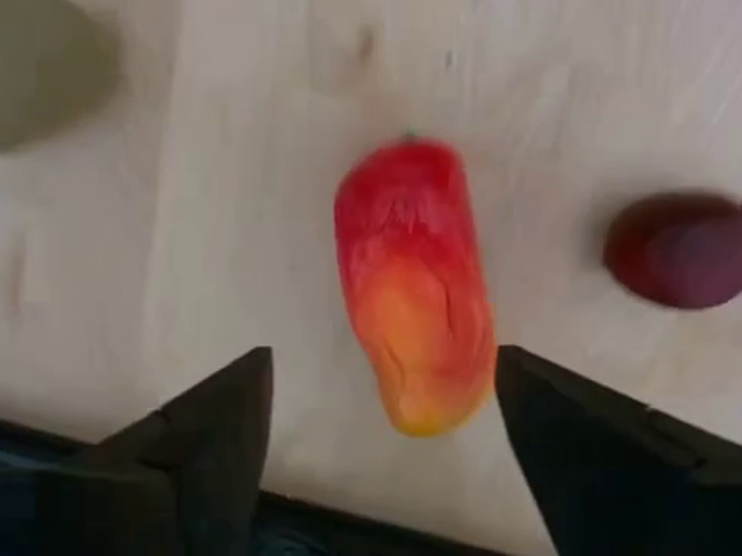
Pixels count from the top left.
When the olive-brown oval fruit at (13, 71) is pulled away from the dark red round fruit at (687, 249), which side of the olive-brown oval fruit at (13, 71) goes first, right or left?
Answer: left
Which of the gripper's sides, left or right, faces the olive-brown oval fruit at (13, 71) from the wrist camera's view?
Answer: left
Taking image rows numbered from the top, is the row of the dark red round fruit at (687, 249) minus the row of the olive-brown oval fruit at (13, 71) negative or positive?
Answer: positive
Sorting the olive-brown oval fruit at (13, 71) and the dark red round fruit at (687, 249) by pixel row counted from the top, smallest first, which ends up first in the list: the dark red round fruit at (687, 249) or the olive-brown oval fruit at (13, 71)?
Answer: the olive-brown oval fruit
